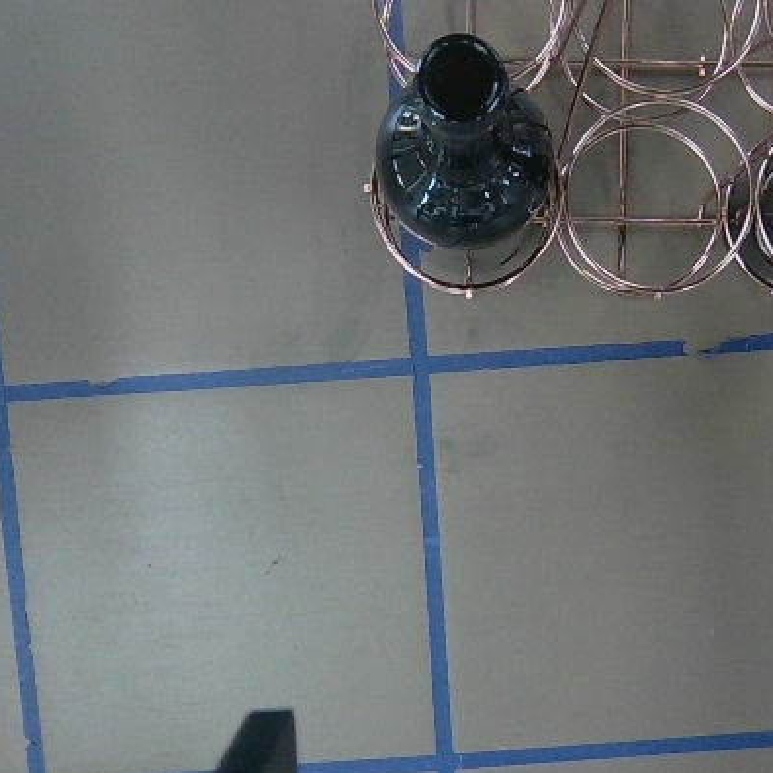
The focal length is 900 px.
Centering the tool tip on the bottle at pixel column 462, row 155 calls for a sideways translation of 2.5 cm left.
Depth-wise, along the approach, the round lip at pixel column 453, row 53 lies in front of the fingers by 11.6 cm.
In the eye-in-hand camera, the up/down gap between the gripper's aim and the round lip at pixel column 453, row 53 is 14.7 cm up.
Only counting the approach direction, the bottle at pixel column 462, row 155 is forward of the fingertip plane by 15.9 cm.
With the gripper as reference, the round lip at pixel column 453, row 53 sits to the left.
